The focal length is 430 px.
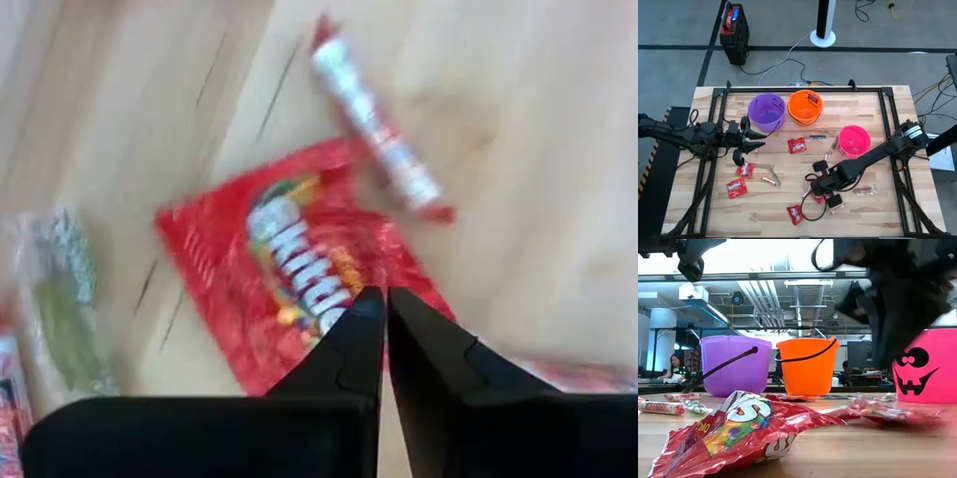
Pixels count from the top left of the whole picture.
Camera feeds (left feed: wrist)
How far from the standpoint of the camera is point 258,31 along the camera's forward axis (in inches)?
5.76

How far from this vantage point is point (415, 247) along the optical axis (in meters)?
0.151

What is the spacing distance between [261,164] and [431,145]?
0.195 feet

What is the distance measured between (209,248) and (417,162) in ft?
0.250

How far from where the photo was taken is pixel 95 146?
14.7cm

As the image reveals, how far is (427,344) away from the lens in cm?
7.3

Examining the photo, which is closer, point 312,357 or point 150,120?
point 312,357

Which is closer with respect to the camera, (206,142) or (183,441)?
(183,441)

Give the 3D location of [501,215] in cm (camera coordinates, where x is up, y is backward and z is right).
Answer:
(0.8, -15.1, 6.6)

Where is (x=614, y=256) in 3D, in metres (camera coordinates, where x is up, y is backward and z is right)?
(-0.007, -0.153, 0.111)

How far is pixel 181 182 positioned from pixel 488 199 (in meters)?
0.107

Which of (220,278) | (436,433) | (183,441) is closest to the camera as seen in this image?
(183,441)

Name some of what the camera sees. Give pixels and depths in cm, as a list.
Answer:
- red packet (301, 272): 13.9 cm

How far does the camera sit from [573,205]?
0.498ft

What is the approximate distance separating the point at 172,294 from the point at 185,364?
0.96 inches

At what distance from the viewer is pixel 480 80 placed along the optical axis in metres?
0.149

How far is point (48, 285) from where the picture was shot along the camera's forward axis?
147 millimetres

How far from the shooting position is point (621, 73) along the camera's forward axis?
150 mm
